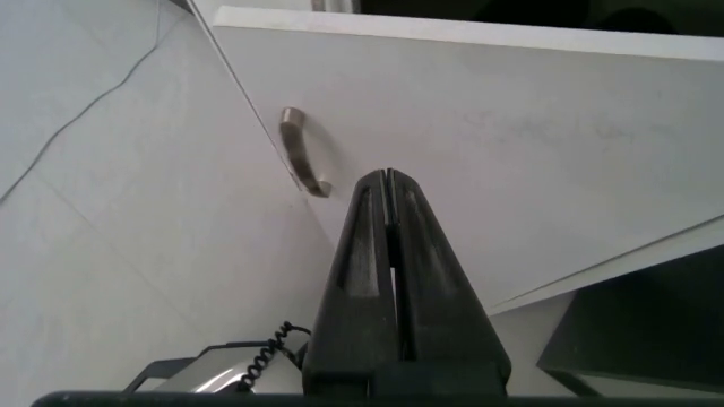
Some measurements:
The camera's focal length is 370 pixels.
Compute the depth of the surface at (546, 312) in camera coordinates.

Seen from the camera, the surface at (546, 312) lies at a depth of 841 mm.

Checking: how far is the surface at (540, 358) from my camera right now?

The depth of the surface at (540, 358) is 811 mm.

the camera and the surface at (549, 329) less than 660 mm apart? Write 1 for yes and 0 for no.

0

